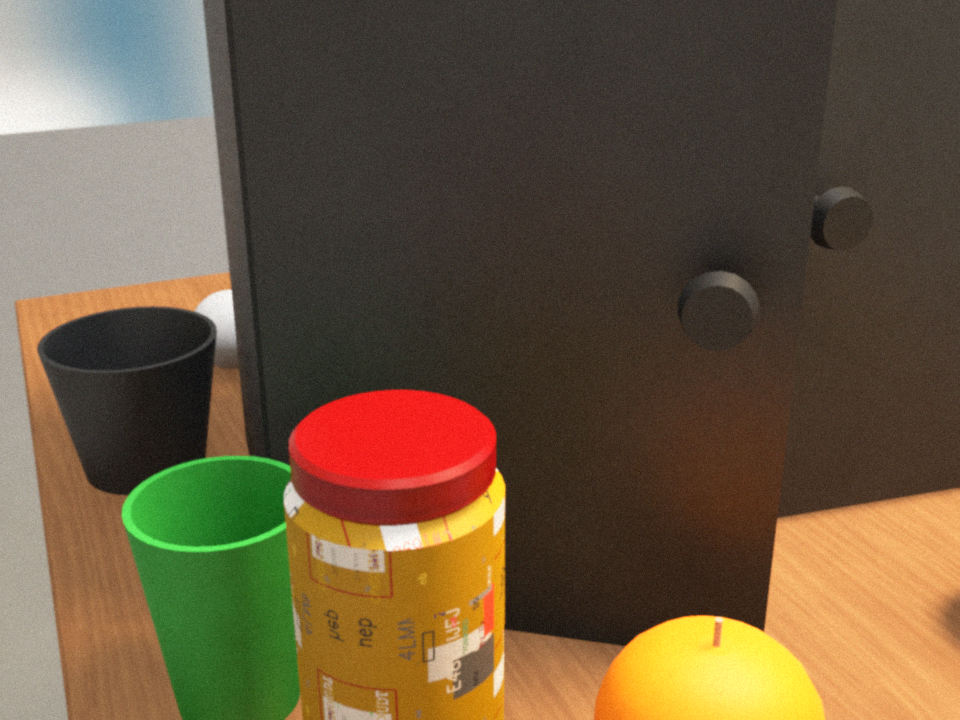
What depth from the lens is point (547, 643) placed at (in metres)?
0.491

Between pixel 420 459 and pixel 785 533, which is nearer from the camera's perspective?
pixel 420 459

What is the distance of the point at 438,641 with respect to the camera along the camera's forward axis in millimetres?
336

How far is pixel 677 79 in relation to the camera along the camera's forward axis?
38.8cm

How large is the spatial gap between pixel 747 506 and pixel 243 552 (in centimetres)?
19.3

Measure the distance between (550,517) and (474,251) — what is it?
11.6 centimetres

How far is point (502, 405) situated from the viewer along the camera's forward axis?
1.484ft

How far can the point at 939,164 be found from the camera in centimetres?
52.2

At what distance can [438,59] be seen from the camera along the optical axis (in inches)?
15.89

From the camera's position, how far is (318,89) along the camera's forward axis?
41.8 centimetres

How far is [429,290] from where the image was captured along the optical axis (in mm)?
440

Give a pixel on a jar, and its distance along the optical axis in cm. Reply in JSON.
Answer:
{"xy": [397, 559], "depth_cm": 32.1}

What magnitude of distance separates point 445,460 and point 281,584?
4.76 inches

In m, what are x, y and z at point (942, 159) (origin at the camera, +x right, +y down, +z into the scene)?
(0.211, -0.091, 0.522)

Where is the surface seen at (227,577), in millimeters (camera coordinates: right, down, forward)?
(-88, 76, 400)

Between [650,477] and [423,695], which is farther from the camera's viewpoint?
[650,477]

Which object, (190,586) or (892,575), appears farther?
(892,575)

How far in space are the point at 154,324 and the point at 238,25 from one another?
270 mm
